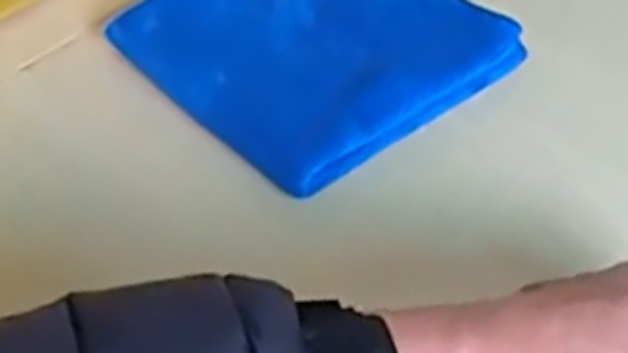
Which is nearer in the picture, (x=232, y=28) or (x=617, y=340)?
(x=617, y=340)

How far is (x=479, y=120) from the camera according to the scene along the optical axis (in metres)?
0.59

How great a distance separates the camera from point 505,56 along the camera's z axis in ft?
1.91

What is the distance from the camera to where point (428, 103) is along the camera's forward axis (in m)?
0.56

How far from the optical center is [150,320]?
0.33 meters

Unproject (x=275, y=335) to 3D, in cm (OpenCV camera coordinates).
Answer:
(-1.2, 4.9, 32.8)

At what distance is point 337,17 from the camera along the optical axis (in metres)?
0.61

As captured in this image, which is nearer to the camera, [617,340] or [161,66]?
[617,340]

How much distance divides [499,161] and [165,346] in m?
0.30

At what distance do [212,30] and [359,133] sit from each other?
107 mm

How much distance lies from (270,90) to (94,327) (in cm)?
24.7

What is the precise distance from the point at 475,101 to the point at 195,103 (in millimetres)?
155

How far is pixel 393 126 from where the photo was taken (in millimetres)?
550

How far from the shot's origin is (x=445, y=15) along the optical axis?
0.60 metres

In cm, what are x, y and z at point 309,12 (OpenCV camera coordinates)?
(-0.3, -9.3, 61.0)

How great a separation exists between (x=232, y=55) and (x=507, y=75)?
5.95 inches

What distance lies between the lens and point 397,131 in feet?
1.81

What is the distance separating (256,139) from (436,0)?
152 mm

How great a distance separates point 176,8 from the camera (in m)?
0.60

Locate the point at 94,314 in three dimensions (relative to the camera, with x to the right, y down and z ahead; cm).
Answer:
(-6.9, 4.3, 33.7)
